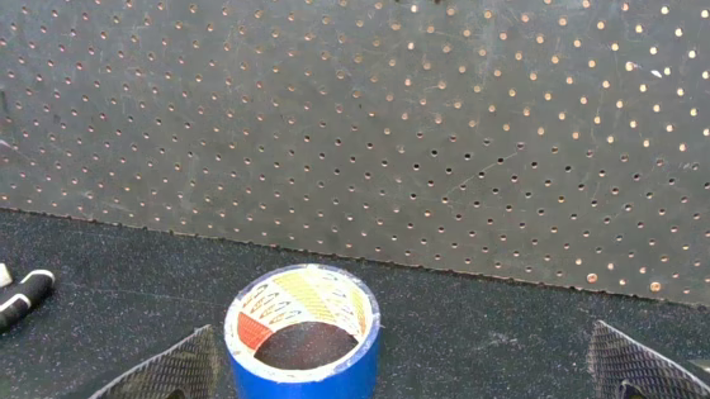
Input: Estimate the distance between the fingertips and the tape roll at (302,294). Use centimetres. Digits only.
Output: 20.9
